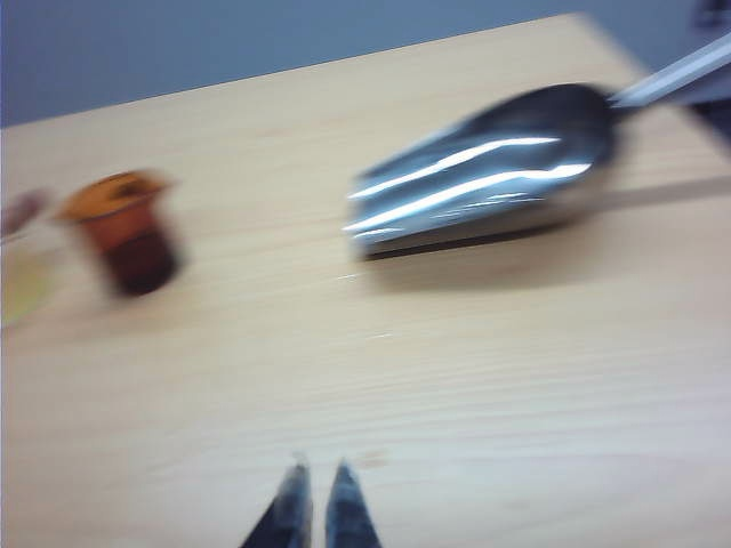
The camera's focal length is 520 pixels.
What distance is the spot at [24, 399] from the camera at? roughly 283 millimetres
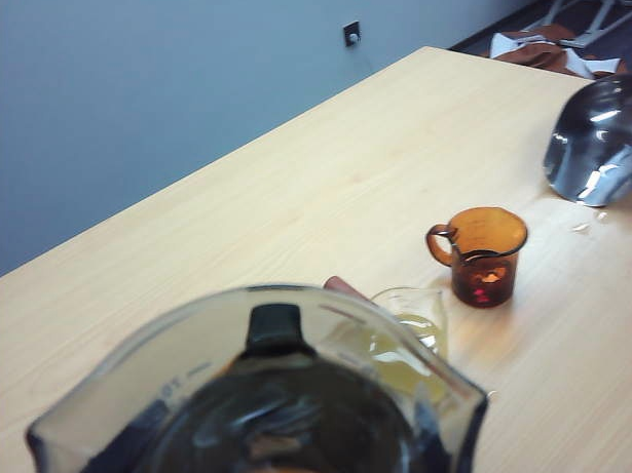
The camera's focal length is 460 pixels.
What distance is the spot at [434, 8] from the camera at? roughly 2305 millimetres
